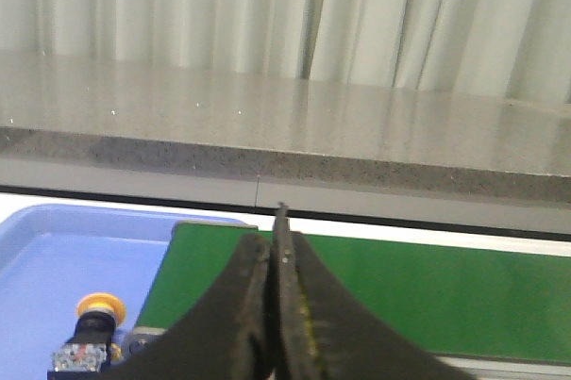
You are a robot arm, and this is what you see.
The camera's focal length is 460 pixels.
gripper approach offset of the button at x=89, y=342:
7 inches
TCP centering move for the button at x=89, y=342:
5 inches to the left, then 7 inches down
fingertip proximity the green belt at x=421, y=285 or the blue tray at x=25, y=272:
The green belt
